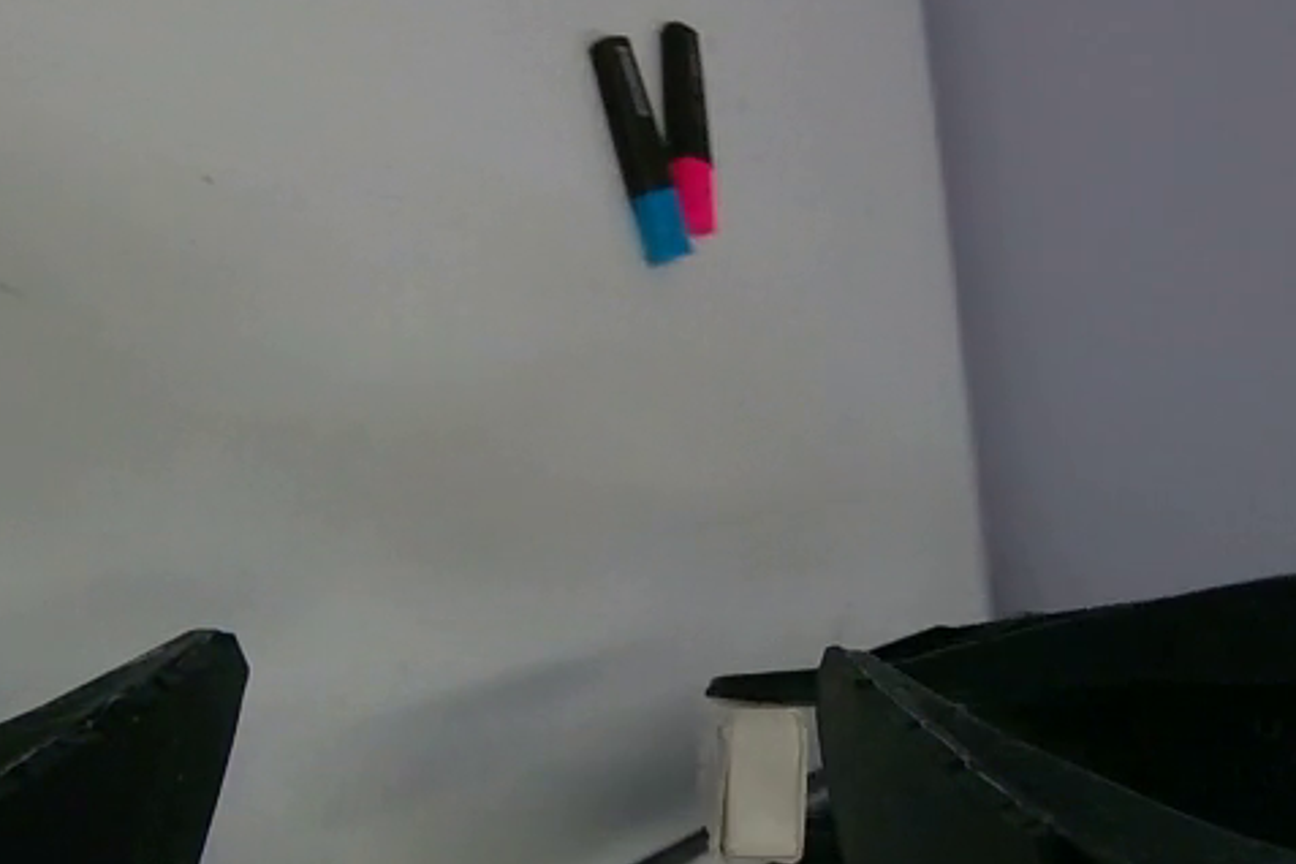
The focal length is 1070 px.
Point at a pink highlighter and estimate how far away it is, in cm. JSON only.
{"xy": [688, 131], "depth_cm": 52.5}
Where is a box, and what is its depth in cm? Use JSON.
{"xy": [762, 783], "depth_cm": 21.2}
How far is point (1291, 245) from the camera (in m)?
0.68
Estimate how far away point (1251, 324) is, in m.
0.70
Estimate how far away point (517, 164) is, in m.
0.45
